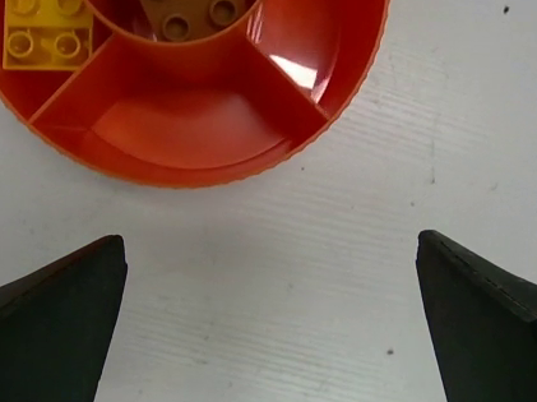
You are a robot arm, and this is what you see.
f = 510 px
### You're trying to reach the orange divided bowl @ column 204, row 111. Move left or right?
Left.

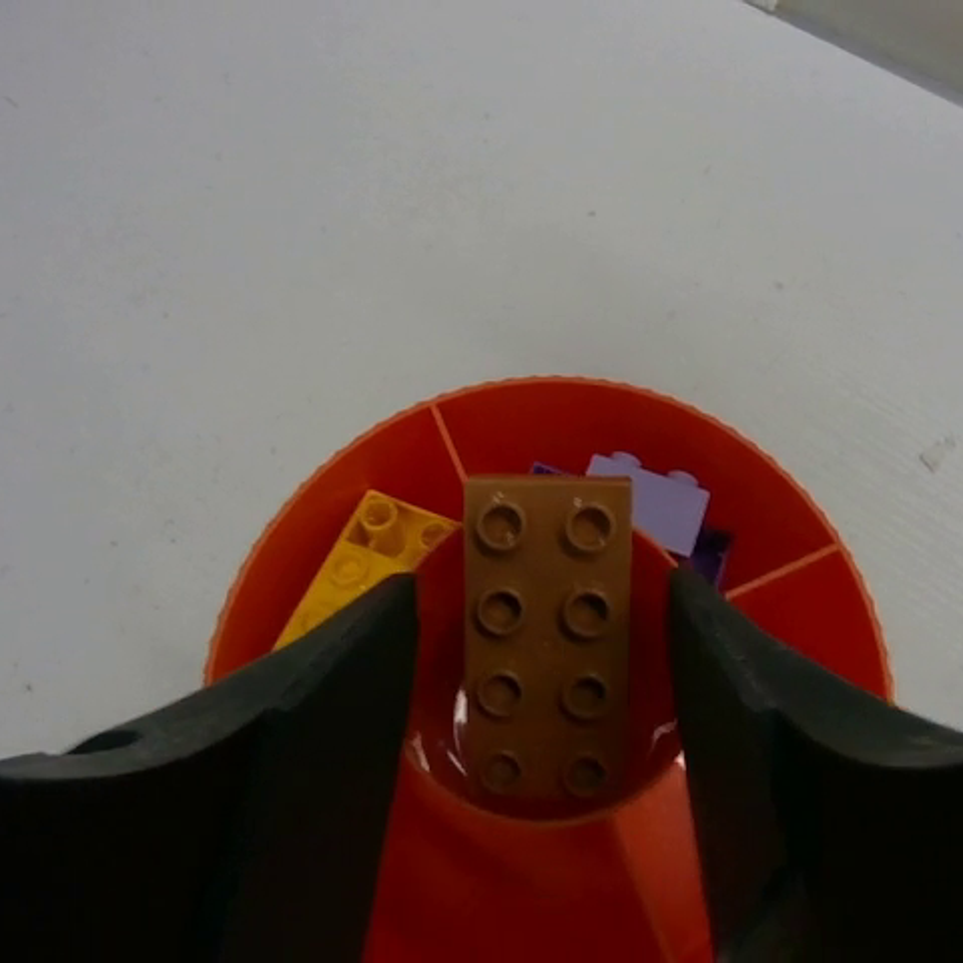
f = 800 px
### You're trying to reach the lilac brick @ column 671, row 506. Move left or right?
Right.

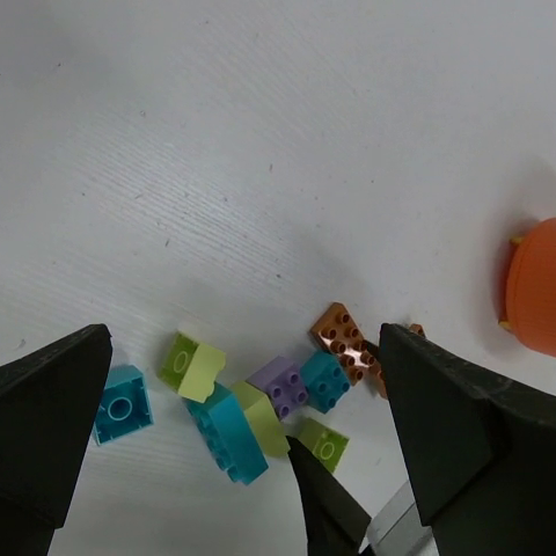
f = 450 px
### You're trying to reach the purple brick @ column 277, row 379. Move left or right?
Right.

